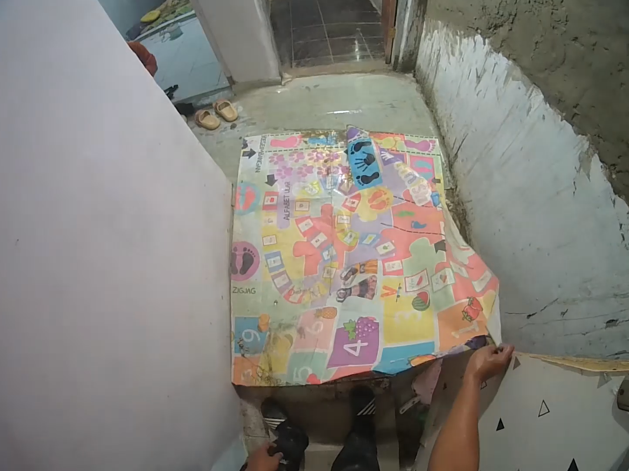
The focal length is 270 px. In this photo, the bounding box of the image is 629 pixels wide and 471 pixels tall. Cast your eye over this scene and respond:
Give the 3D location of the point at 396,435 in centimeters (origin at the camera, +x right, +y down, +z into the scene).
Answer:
(39.8, 96.6, 98.8)

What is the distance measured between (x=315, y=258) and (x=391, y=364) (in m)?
0.69

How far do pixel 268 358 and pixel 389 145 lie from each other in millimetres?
1307

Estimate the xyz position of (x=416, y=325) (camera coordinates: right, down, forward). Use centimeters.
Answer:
(34.4, 30.2, 82.4)

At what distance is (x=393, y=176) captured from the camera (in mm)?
1335

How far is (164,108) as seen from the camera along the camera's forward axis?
0.81 meters

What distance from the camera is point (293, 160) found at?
4.998 ft

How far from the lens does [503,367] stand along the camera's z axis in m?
0.45

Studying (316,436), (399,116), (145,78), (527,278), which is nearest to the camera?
(145,78)

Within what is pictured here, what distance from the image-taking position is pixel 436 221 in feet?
3.45

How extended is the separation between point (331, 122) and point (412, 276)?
1.14 metres

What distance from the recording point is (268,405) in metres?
1.05

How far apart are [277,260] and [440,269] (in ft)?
2.56

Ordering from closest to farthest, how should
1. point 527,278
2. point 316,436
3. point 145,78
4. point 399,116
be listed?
point 145,78, point 527,278, point 316,436, point 399,116

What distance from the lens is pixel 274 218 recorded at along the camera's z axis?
1.44 meters

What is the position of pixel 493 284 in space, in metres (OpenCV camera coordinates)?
(0.582, 0.155, 0.720)

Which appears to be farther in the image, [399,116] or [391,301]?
[399,116]

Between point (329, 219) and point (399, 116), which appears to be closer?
point (329, 219)

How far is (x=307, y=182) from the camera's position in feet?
4.82

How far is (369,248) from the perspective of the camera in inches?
46.16

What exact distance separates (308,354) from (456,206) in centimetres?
108.1

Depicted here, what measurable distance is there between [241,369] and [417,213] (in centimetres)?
110.4

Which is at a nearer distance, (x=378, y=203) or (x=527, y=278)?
(x=527, y=278)
